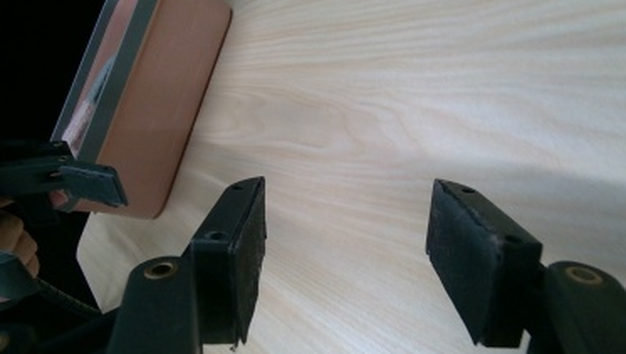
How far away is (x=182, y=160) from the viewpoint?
37.3 centimetres

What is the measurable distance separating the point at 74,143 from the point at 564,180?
39.1 cm

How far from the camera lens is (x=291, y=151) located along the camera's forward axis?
24.8cm

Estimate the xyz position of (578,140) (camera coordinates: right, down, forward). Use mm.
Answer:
(96, -13, 131)

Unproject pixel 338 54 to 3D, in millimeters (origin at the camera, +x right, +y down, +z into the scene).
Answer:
(17, -82, 244)

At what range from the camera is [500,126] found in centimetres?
15.3

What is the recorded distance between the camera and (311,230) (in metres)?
0.21

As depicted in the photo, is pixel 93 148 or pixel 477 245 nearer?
pixel 477 245

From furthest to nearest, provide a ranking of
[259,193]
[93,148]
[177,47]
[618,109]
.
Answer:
[177,47]
[93,148]
[618,109]
[259,193]

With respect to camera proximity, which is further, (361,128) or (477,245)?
(361,128)

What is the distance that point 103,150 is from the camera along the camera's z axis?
31.3 cm

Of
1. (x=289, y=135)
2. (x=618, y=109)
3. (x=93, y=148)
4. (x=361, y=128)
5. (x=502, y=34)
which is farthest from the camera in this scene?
(x=93, y=148)

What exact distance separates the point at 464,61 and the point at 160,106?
27.7 cm

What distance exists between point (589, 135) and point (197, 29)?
342 mm

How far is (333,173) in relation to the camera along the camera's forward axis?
215 mm

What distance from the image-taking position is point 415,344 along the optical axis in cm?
15.1

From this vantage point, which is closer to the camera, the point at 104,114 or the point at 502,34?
the point at 502,34

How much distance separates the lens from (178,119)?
36.0 cm

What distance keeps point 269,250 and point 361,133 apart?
0.10 meters

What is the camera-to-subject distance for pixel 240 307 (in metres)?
0.07

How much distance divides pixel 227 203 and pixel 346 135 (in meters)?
0.14

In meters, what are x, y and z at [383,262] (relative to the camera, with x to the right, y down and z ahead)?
(0.033, 0.041, 0.173)

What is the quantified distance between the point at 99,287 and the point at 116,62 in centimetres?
27.6
